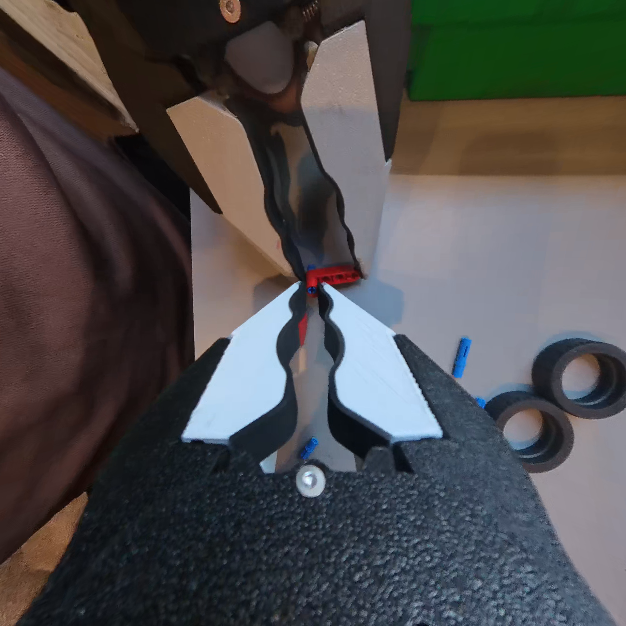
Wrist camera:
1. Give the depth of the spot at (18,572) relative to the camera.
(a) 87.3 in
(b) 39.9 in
b
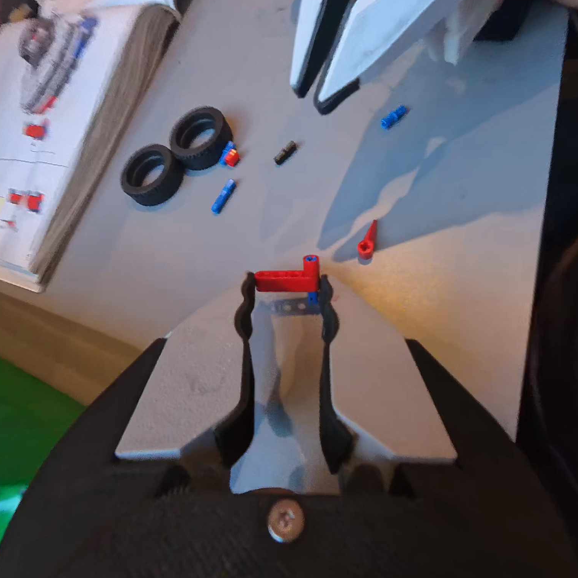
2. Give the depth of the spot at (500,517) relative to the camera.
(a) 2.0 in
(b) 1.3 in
a
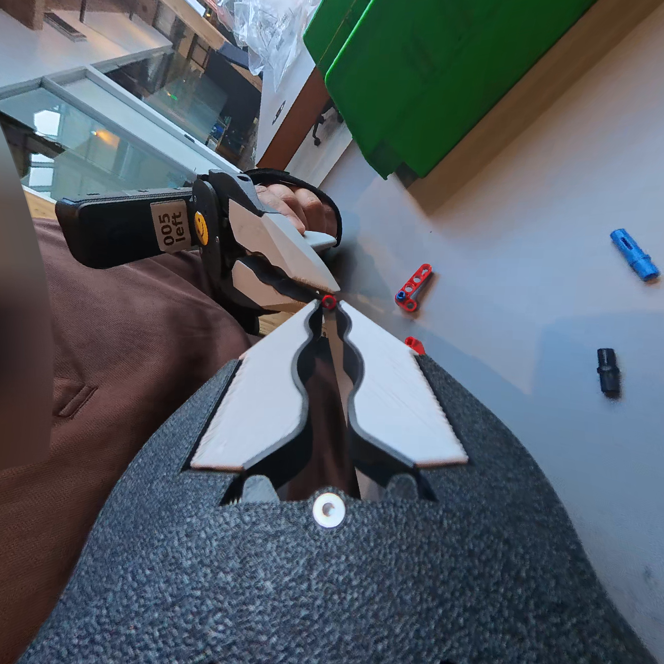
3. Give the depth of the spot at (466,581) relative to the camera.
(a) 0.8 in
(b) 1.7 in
b
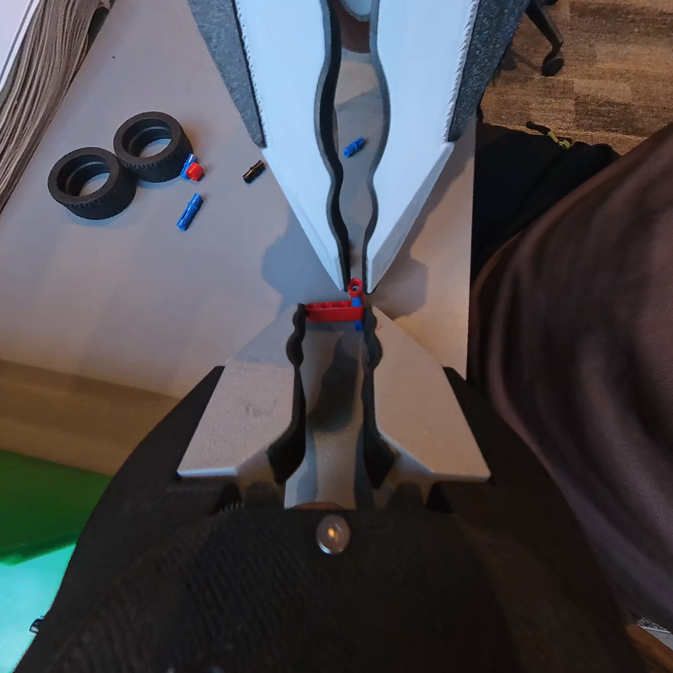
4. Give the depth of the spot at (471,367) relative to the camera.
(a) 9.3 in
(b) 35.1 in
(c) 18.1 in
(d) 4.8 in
a
